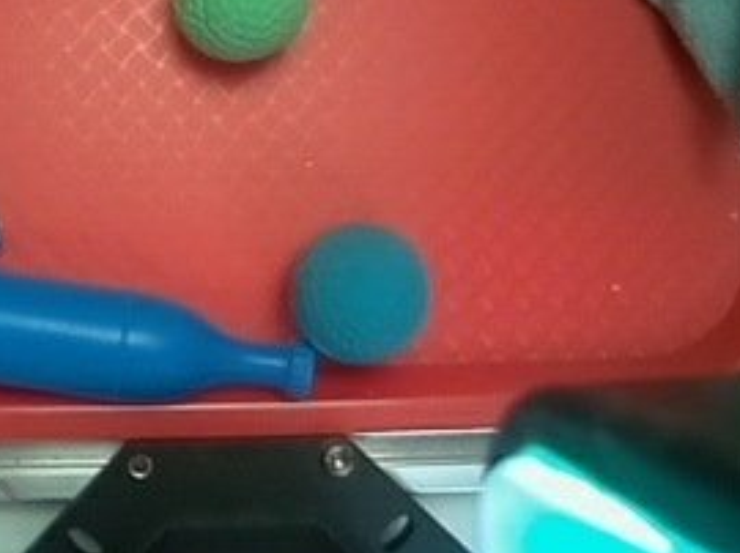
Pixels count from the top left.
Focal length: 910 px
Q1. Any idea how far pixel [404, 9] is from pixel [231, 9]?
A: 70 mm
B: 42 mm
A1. A: 70 mm

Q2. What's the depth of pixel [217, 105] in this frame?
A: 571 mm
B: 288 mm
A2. B: 288 mm

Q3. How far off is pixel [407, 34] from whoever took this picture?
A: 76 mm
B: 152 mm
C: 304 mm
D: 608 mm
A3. C: 304 mm

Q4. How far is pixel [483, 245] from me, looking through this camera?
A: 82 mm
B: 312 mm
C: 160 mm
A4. B: 312 mm

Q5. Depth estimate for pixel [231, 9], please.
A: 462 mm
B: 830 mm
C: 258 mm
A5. C: 258 mm

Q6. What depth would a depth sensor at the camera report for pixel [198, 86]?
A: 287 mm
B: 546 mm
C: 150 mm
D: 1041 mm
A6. A: 287 mm

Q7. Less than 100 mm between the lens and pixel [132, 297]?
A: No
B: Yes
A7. A: No

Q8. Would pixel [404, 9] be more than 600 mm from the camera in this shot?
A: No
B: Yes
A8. A: No

